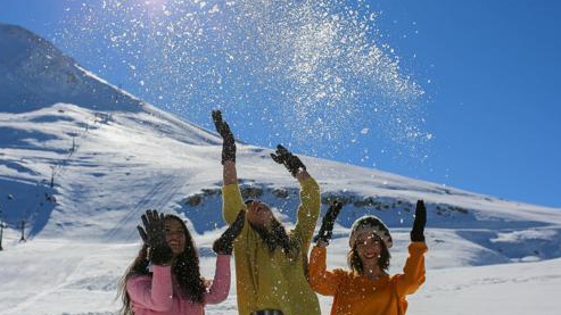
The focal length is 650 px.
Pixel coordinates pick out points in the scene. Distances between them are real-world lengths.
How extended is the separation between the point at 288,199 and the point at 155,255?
69669mm

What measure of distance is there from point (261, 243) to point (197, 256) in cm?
50

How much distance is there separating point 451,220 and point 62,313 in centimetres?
6066

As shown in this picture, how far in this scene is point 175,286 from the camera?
4310 mm

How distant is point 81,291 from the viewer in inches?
1048

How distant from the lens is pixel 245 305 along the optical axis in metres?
4.64

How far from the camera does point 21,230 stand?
67.3 metres

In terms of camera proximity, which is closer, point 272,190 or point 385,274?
point 385,274

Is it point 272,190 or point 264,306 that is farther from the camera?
point 272,190

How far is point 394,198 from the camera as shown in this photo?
263ft

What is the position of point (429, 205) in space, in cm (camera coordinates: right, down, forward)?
(1798, 578, 7877)

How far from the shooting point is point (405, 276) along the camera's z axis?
15.1 feet

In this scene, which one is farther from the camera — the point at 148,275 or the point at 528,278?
the point at 528,278

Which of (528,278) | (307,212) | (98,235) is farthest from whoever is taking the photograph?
(98,235)

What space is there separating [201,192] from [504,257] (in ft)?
121

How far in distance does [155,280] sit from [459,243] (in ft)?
169

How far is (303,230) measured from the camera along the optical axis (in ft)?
16.5

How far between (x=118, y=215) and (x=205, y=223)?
12237mm

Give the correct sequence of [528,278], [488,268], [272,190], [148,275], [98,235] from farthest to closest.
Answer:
1. [272,190]
2. [98,235]
3. [488,268]
4. [528,278]
5. [148,275]

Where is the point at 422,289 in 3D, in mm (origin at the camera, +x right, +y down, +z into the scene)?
(4854, 4510, 22281)

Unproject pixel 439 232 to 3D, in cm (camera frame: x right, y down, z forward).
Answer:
(1448, 683, 5937)

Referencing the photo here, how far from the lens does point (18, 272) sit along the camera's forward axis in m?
32.9

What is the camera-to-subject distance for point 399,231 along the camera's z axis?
56.5 meters
